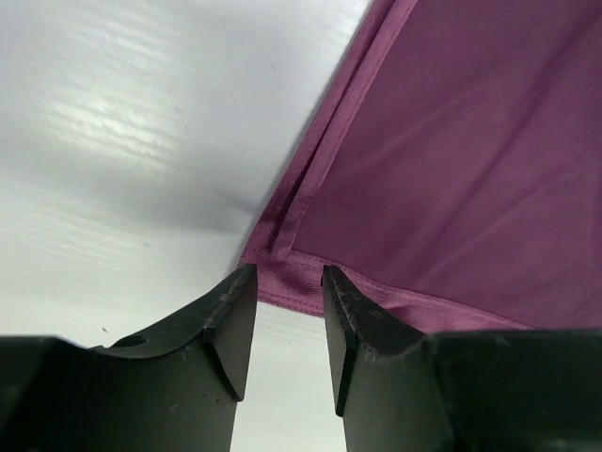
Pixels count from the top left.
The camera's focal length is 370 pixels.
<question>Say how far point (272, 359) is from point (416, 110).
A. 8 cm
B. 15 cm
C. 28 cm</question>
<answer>B</answer>
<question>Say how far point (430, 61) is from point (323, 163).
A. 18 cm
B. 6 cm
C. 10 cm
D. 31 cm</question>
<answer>B</answer>
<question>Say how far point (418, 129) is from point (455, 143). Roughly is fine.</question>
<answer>2 cm</answer>
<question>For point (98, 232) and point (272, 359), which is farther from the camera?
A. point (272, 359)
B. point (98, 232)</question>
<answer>A</answer>
